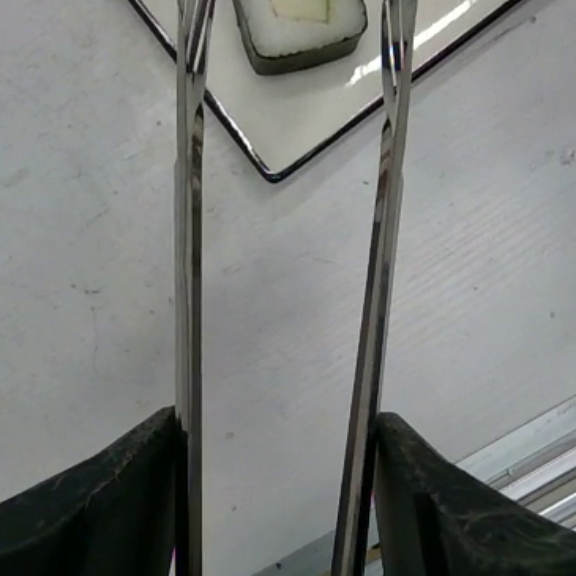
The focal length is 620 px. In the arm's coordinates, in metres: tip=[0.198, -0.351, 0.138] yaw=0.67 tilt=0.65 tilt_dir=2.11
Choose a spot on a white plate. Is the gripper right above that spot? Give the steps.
White plate: pixel (283, 119)
Where the gripper would land: (264, 324)
Gap right in the picture ≈ 0.009 m
Gap up in the picture ≈ 0.085 m
Picture right, in the arm's axes = (cos(yaw), sin(yaw)) = (cos(0.67), sin(0.67)) = (0.784, 0.621)
Picture up, in the arm's axes = (-sin(yaw), cos(yaw)) = (-0.621, 0.784)
Move = gap right * picture right + gap up * picture up = 0.009 * (0.784, 0.621) + 0.085 * (-0.621, 0.784) = (-0.046, 0.072) m
Target = tip + move = (0.198, -0.351) + (-0.046, 0.072) = (0.152, -0.279) m
Length of the move = sqrt((-0.046)^2 + 0.072^2) = 0.085 m
Lined up (within 0.02 m)? 0.085 >= 0.02, so no
